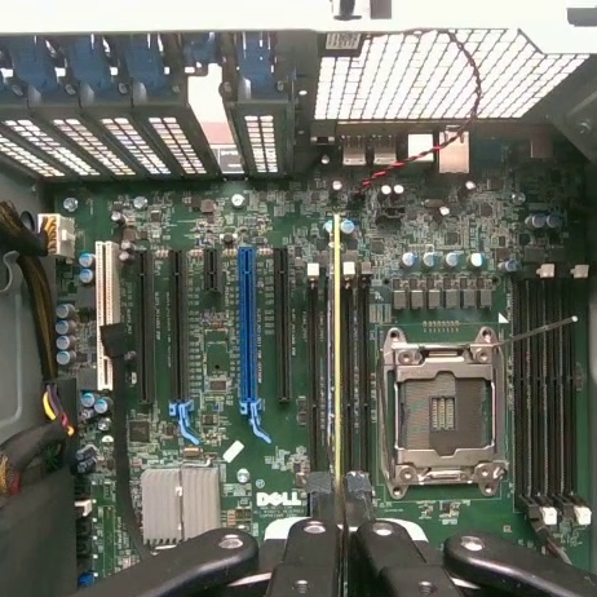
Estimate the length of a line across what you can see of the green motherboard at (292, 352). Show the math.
True size ~ 27.5 cm
Edge pixels: (134, 360), (586, 340)
Size in the image = sqrt((586 - 134)**2 + (360 - 340)**2) = 452 px
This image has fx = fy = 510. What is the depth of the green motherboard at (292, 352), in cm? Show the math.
Depth = focal length * true size / size in the image = 510 * 27.5 / 452 = 31.0 cm
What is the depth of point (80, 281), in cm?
30.3
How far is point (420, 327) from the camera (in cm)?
31.0
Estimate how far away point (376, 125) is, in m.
0.280
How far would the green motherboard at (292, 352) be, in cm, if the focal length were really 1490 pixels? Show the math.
Depth = focal length * true size / size in the image = 1490 * 27.5 / 452 = 90.7 cm
